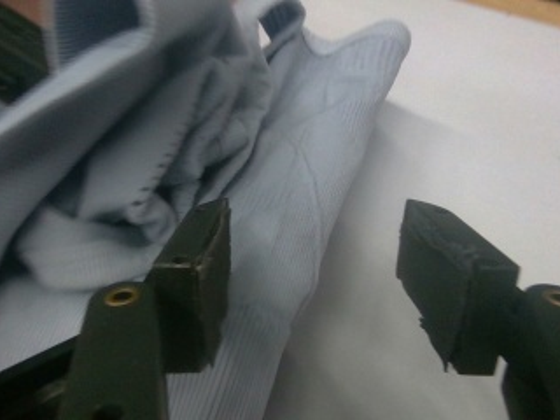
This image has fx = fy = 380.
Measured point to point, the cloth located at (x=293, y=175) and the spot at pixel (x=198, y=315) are 11cm apart.
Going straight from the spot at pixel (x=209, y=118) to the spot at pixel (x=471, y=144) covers 15cm.
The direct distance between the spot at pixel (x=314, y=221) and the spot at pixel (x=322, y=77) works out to 9cm.
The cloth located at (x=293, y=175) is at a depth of 18cm.
